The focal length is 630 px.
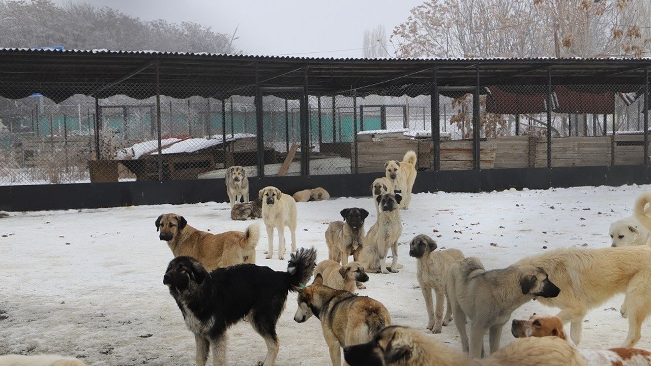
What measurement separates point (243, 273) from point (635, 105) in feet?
94.7

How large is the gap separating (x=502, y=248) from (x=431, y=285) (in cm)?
326

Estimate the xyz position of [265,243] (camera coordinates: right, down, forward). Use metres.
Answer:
(-0.94, 0.94, 9.84)

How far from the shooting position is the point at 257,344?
16.5ft

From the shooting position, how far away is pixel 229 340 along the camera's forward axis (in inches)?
202

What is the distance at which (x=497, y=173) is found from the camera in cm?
1709

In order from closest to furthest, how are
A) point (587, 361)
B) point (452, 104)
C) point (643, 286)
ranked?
point (587, 361) < point (643, 286) < point (452, 104)

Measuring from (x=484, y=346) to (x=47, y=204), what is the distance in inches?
477

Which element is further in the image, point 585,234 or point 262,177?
point 262,177

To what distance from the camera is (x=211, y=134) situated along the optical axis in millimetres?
26203

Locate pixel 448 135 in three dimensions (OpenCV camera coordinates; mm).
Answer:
(4319, -1647, 22109)

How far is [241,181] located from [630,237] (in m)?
9.03

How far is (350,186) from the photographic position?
53.7ft

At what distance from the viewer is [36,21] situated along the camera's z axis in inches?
2491

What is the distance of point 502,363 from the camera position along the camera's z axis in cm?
298

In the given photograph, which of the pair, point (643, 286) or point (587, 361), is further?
point (643, 286)

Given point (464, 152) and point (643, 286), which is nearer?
point (643, 286)

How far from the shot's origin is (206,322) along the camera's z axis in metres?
4.32

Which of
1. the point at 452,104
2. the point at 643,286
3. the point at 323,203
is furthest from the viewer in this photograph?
the point at 452,104

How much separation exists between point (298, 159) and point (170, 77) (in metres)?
4.52

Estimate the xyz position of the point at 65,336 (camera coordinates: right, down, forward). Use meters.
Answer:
(-2.14, 1.27, 5.21)

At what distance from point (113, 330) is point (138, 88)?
1577 cm

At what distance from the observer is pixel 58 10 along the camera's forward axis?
6688cm
